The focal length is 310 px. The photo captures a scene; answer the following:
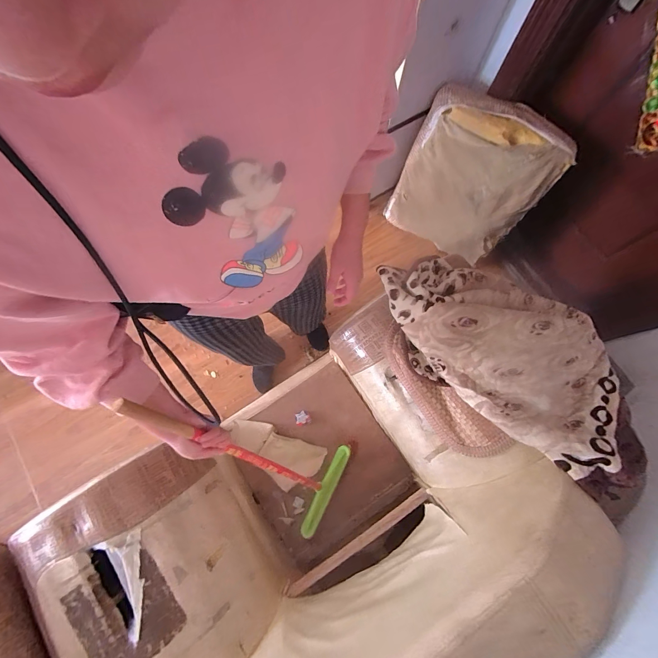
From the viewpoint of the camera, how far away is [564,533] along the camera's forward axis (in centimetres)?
64.2

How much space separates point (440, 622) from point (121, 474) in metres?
0.846

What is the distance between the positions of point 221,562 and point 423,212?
1.556 metres

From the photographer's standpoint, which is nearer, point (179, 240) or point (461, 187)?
point (179, 240)

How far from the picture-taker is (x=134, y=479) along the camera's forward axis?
0.867 meters

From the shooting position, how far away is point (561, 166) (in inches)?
46.02

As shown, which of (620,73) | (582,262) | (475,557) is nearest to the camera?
(475,557)

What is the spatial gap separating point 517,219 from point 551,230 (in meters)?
0.185

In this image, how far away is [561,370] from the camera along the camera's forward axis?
0.806 meters

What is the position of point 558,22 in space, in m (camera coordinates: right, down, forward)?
(0.761, -1.018, 1.039)

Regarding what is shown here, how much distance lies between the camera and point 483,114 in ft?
3.754

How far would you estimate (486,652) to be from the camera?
0.581 meters

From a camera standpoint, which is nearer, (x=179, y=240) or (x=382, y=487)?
(x=179, y=240)

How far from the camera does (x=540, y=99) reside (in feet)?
3.970

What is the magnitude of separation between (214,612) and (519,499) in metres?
0.825

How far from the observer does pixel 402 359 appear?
3.023 feet

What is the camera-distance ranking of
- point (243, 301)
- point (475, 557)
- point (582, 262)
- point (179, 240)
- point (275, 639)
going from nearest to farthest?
point (179, 240) < point (243, 301) < point (475, 557) < point (275, 639) < point (582, 262)

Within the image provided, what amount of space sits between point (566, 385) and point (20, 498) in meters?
1.980

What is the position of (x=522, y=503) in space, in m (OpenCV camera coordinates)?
(0.465, 0.421, 0.754)

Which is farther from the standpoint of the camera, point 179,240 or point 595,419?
point 595,419

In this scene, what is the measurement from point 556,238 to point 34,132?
70.37 inches

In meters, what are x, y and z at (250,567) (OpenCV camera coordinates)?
(-0.223, 0.680, 0.893)

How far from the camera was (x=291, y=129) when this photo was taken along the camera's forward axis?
276mm
